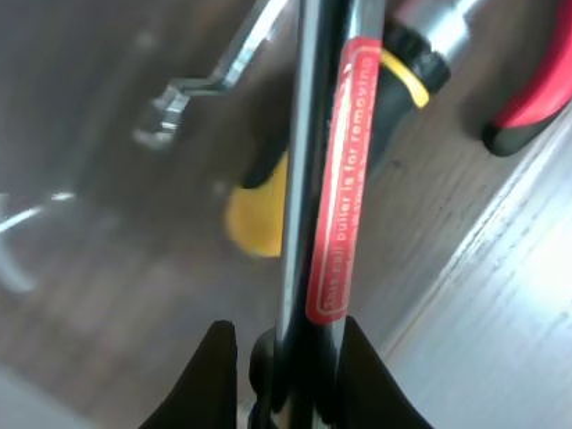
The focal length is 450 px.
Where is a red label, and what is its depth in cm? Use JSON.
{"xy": [358, 67], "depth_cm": 6.4}
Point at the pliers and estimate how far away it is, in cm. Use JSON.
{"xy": [532, 110], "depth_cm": 12.3}
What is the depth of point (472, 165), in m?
0.138
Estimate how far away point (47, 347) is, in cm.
17.1
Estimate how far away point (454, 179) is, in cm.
14.0
